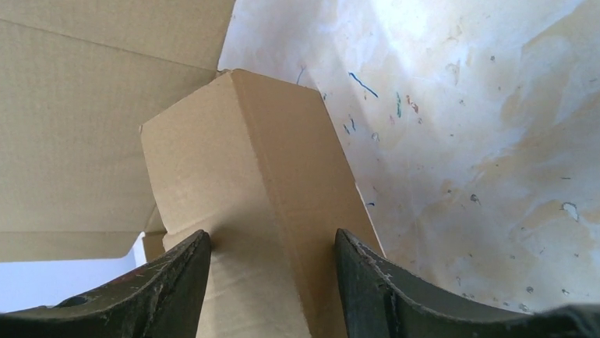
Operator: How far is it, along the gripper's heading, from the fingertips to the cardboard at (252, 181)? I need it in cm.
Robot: 1.4 cm
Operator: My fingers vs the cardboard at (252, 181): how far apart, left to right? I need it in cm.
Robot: left 0.8 cm
